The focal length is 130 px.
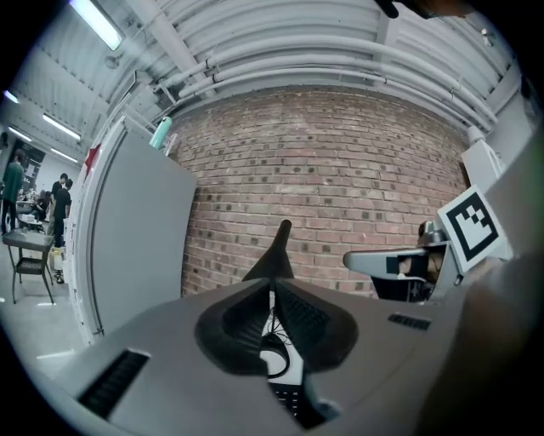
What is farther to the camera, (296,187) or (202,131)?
(202,131)

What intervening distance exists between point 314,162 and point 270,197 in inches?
12.70

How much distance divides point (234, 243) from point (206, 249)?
194 mm

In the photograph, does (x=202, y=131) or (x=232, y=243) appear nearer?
(x=232, y=243)

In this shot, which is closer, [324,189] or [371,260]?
[371,260]

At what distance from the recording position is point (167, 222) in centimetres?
54.4

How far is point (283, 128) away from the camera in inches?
29.92

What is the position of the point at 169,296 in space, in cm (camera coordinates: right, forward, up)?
(-56.8, 52.9, -43.5)

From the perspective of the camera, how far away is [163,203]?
0.516 meters

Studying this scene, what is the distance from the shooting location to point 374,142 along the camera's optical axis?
0.615m

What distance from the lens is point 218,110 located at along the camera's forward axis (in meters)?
0.970

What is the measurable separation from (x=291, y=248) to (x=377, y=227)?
44.9 centimetres

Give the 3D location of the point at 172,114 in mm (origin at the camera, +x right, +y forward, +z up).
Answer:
(-1402, 1236, 1457)

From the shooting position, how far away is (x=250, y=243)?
0.654 metres

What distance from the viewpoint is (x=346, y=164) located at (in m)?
0.629

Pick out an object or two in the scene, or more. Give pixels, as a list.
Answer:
- long ceiling light (100, 23)

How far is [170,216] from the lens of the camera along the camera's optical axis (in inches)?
22.13

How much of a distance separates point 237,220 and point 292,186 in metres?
0.353
